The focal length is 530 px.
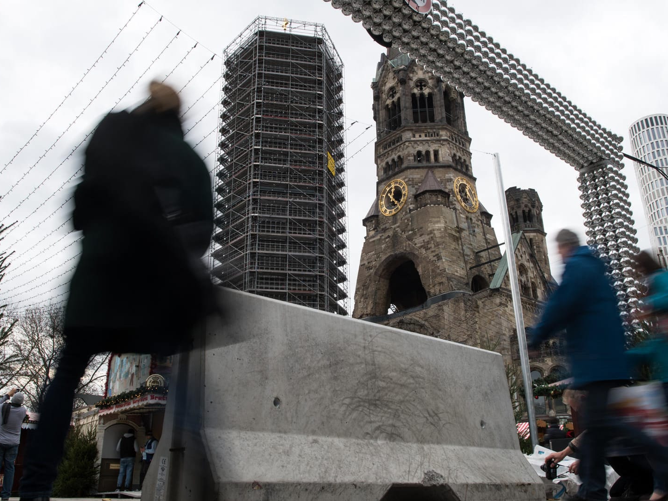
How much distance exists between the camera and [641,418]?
252 cm

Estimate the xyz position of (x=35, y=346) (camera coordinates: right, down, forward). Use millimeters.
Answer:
(-14158, 4567, 25720)

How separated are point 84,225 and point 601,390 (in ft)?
7.75

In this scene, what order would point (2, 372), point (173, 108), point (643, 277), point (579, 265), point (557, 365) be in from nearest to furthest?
point (173, 108) → point (579, 265) → point (643, 277) → point (2, 372) → point (557, 365)

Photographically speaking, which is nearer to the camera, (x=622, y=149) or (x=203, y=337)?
(x=203, y=337)

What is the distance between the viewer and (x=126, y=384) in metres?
12.5

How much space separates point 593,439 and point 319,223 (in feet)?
95.2

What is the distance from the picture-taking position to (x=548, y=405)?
2333cm

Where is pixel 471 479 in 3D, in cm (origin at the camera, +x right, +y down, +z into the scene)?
(88, 146, 339)

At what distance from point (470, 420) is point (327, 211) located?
2852 cm

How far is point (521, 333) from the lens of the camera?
40.3ft

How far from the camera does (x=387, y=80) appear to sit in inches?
1517

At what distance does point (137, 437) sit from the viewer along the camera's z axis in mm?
14575

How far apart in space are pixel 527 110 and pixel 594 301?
974 cm

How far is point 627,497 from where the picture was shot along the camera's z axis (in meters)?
3.41

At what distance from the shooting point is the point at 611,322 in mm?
2648

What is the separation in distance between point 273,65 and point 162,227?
34618 millimetres

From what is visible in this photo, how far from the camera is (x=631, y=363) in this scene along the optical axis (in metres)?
3.12

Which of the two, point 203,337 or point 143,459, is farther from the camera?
point 143,459

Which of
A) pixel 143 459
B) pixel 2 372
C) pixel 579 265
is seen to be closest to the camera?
pixel 579 265

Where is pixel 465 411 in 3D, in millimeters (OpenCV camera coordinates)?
(943, 1155, 3812)

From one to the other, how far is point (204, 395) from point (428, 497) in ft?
5.47

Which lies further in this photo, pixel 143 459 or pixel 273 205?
pixel 273 205
